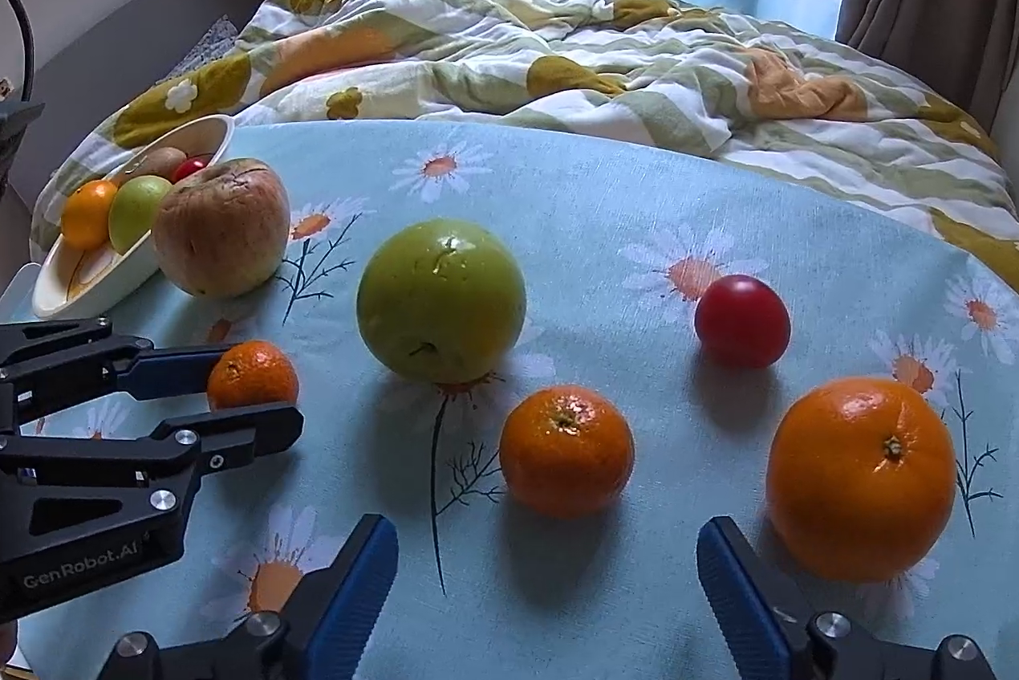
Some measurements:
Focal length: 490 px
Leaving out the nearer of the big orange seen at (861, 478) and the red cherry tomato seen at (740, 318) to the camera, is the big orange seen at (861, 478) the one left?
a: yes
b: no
b
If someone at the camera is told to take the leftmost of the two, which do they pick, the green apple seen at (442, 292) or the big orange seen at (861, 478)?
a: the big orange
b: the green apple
b
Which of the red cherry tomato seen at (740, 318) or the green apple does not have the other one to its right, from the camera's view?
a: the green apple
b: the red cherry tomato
b
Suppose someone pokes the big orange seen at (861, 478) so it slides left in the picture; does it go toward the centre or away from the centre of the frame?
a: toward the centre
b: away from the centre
a
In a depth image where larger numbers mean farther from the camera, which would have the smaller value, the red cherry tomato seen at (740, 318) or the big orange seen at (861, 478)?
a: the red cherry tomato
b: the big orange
b
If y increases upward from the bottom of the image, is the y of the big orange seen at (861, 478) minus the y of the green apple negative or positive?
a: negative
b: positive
a
